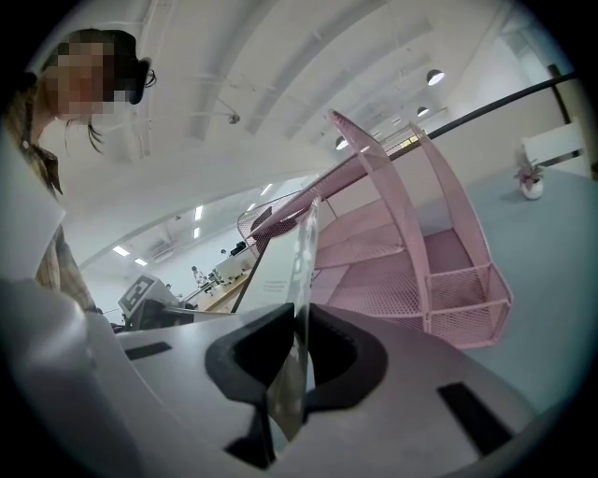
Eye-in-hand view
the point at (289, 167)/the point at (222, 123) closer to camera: the point at (222, 123)
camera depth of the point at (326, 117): 3.18 meters
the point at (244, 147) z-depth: 2.86 meters
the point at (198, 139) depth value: 2.21 meters
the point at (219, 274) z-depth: 1.48 meters
